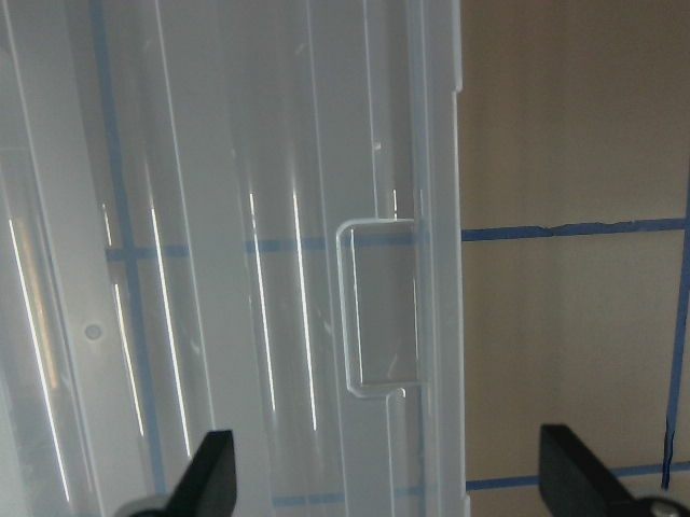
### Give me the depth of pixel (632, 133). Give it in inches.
16.3 inches

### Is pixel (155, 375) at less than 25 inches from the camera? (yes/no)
Yes

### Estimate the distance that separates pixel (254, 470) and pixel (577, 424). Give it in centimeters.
30.2 centimeters

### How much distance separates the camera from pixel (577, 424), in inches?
18.3 inches

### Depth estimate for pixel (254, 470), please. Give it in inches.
17.8 inches

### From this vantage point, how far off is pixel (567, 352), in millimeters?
450 millimeters

